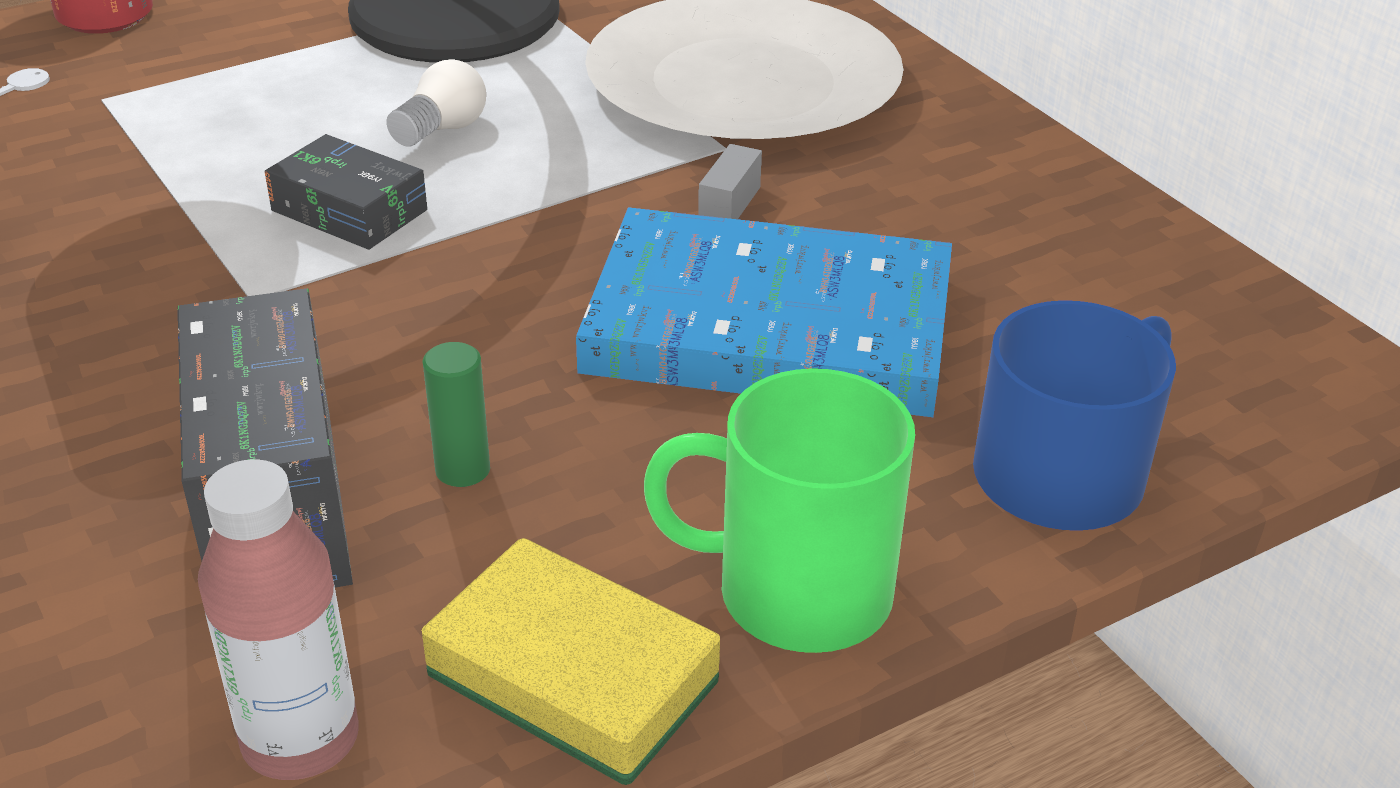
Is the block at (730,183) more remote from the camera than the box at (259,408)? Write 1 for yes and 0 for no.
1

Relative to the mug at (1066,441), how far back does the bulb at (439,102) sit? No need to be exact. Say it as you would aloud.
Twenty-nine centimetres.

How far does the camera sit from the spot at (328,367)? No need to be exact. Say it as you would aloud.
Eighty-seven centimetres.

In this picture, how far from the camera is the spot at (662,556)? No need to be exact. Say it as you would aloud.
Seventy-six centimetres.

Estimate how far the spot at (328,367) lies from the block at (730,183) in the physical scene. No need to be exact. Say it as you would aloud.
Twenty-seven centimetres.

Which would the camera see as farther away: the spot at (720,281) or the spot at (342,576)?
The spot at (720,281).

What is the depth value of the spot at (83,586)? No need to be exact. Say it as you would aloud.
Seventy-three centimetres.

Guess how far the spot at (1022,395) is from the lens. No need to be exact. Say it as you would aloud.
Seventy-four centimetres.

